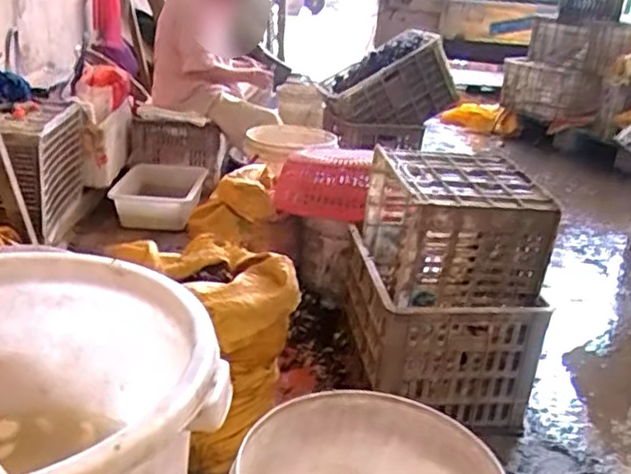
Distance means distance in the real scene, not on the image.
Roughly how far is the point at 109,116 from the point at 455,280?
5.189ft

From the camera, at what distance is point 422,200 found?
1268mm

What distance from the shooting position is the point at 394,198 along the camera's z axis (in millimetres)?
1578

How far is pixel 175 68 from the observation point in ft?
8.610

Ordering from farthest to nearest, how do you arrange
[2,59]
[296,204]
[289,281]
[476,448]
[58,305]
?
[2,59]
[296,204]
[289,281]
[58,305]
[476,448]

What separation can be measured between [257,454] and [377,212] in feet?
2.822

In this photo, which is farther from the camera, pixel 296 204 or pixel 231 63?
pixel 231 63

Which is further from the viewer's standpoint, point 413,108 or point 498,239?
point 413,108

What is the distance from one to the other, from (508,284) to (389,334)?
0.879 feet

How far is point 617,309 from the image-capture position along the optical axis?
2.084 meters

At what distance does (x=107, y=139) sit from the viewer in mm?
2412

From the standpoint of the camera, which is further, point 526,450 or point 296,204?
point 296,204

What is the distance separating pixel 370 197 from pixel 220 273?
514 mm

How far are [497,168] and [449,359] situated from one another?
16.87 inches

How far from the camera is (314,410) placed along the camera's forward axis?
33.83 inches

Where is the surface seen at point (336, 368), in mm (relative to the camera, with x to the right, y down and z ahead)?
(51, 318, 1587)

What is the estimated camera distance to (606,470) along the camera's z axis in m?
1.314

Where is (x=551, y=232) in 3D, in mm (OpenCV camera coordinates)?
(464, -8, 1296)

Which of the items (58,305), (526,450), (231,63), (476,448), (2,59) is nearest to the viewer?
(476,448)

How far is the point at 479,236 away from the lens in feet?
4.150

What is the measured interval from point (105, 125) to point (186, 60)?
42.2 centimetres

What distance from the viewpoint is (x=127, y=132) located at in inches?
102.63

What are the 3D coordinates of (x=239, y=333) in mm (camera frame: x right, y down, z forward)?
(-135, 169, 1158)
